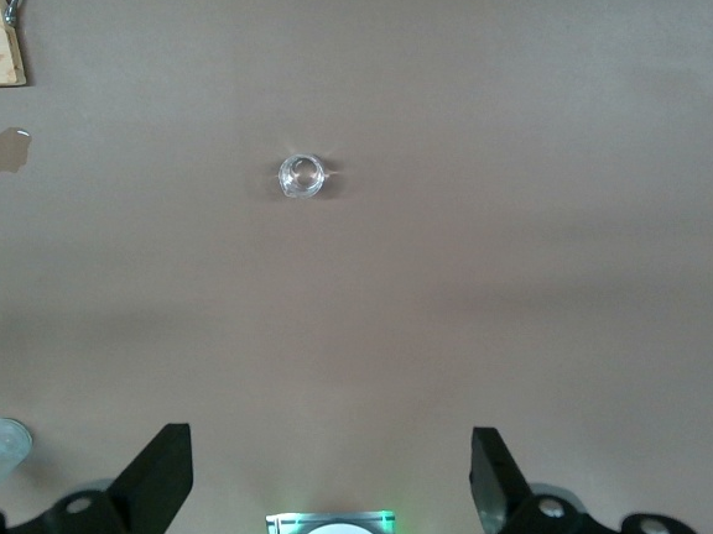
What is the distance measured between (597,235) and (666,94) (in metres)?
0.185

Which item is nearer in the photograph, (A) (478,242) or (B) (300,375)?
(A) (478,242)

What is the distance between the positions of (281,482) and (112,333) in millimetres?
328

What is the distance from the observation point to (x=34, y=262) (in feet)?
2.042

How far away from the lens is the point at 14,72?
539 mm

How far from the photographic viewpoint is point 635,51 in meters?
0.548

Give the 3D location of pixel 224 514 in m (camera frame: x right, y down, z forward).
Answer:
(-0.203, 0.382, 0.740)

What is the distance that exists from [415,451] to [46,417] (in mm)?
533

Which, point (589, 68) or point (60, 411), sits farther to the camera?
point (60, 411)

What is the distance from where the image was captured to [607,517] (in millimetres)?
745

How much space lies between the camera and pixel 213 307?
25.19 inches

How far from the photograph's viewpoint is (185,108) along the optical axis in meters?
0.567

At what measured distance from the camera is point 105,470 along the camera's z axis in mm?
715

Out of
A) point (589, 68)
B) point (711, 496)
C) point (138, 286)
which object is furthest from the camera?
point (711, 496)

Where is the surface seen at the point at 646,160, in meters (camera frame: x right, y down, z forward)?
(0.362, -0.134, 0.584)

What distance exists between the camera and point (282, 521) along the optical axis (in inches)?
29.27

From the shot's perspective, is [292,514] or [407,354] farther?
[292,514]

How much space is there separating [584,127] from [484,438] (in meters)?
0.541

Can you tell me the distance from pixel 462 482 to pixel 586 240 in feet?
1.324

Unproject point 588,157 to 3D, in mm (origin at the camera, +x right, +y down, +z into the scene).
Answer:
(288, -136, 583)

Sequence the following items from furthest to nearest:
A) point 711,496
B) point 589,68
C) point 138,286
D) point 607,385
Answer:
1. point 711,496
2. point 607,385
3. point 138,286
4. point 589,68

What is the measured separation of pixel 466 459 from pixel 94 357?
55.0 centimetres

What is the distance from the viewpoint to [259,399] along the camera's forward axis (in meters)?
0.681
